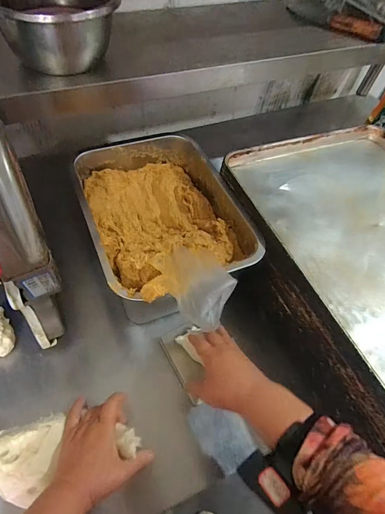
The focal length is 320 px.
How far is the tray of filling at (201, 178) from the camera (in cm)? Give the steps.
Edges: (101, 268), (251, 222)
Actual span ≈ 28.6 cm
Apparent span = √((251 - 101)² + (268 - 222)²) = 157 px
Distance = focal length · actual span / apparent span = 320 · 28.6 / 157 = 58.3 cm
